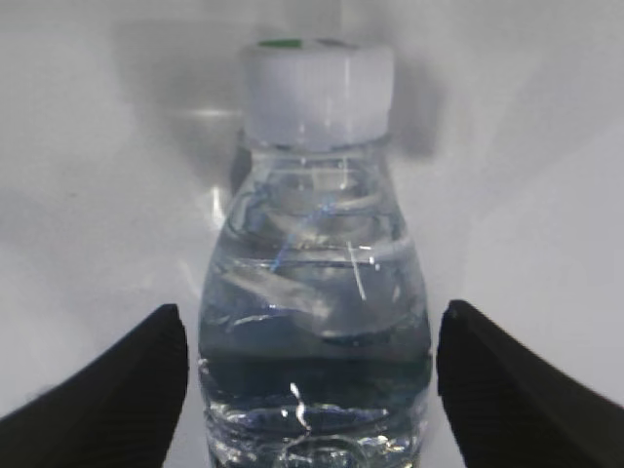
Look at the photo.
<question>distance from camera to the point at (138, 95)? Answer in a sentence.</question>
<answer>The photo places the point at (138, 95) at a depth of 126 mm.</answer>
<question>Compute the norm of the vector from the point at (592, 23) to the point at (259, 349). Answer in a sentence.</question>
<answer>Taking depth into account, the point at (592, 23) and the point at (259, 349) are 118 mm apart.</answer>
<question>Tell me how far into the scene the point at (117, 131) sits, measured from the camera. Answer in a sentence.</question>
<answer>Looking through the camera, the point at (117, 131) is about 129 mm away.</answer>
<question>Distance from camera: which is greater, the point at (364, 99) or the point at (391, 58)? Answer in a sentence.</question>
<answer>Checking the point at (364, 99) against the point at (391, 58), the farther from the camera turns out to be the point at (391, 58).</answer>
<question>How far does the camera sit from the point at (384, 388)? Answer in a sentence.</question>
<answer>The point at (384, 388) has a depth from the camera of 113 mm.</answer>
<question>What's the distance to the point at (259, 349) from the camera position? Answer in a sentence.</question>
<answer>The photo places the point at (259, 349) at a depth of 109 mm.</answer>
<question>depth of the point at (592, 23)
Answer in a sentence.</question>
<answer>The camera sees the point at (592, 23) at a depth of 125 mm.</answer>
